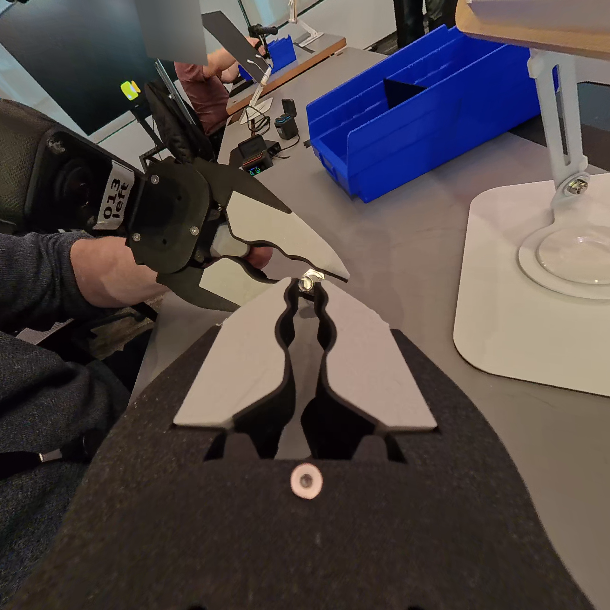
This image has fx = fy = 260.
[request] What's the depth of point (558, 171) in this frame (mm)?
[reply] Approximately 222 mm.
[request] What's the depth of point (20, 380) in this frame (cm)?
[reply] Approximately 24.8 cm.
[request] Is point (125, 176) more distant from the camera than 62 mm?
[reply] Yes
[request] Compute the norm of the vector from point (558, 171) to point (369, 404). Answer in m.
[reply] The distance is about 0.293 m.
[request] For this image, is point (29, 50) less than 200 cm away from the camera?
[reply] No
